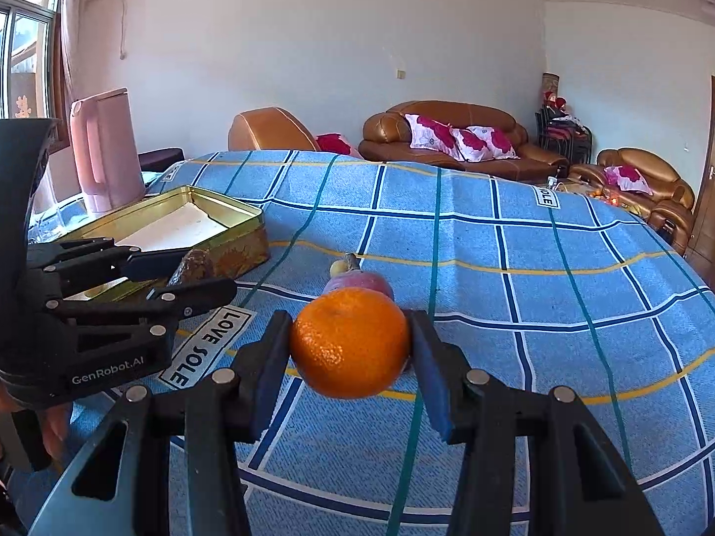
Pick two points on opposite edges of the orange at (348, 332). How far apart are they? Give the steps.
Physical size ≈ 4.3 cm
Edge pixels: (307, 304), (403, 370)
Size in the image = sqrt((403 - 307)^2 + (370 - 304)^2) = 116 px
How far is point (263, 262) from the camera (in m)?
0.305
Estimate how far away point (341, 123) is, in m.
2.598
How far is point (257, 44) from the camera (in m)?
2.020
